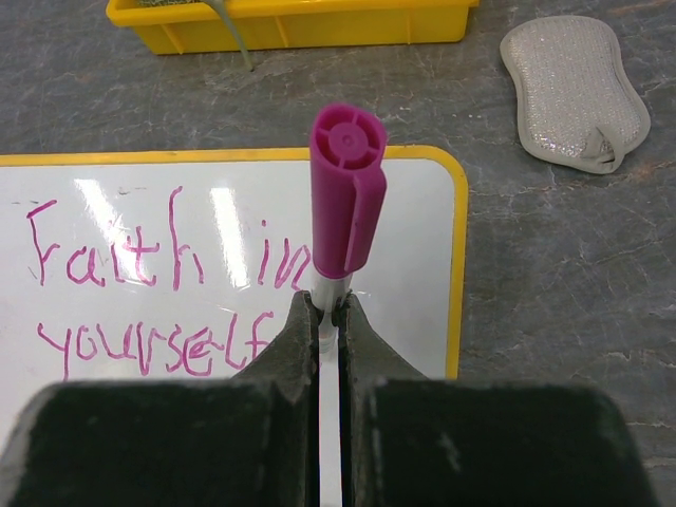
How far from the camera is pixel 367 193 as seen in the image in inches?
2.64

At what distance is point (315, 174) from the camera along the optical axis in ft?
0.23

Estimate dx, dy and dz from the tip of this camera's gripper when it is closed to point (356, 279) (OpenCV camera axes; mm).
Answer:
(12, -6, 48)

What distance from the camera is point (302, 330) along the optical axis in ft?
0.37

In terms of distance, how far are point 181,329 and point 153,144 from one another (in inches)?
10.54

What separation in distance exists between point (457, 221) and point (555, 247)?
5.98 inches

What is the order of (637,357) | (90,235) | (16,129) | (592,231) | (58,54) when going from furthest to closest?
(58,54) → (16,129) → (592,231) → (637,357) → (90,235)

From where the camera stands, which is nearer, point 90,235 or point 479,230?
point 90,235

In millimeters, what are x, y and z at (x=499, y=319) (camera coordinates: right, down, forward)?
(113, 45, 286)

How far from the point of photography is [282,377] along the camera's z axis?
8.1 centimetres

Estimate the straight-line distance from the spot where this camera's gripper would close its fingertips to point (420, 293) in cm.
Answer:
6.0

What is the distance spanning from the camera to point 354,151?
0.210ft

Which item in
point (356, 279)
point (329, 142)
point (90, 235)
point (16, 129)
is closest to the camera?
point (329, 142)

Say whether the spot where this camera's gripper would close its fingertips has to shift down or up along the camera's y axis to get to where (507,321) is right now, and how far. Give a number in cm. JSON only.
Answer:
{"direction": "down", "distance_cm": 2.8}

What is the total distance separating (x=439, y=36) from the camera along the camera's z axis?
380 millimetres

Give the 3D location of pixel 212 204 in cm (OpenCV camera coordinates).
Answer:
(-6.1, -2.5, 20.4)

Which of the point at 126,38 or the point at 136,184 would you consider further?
the point at 126,38

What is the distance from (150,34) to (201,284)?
0.35 metres

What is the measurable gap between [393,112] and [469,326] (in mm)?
202

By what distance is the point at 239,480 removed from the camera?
3.0cm

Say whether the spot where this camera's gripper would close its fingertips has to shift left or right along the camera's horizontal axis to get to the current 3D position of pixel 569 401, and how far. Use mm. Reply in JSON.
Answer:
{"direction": "right", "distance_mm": 22}

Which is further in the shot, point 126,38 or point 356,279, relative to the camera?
point 126,38

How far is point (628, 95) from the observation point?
31.3 centimetres

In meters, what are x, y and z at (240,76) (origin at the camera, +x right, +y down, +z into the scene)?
(-0.100, -0.186, 0.430)

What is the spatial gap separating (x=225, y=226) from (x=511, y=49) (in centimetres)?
30.2

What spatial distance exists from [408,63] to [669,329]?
30.0 centimetres

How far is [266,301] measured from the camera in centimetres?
21.1
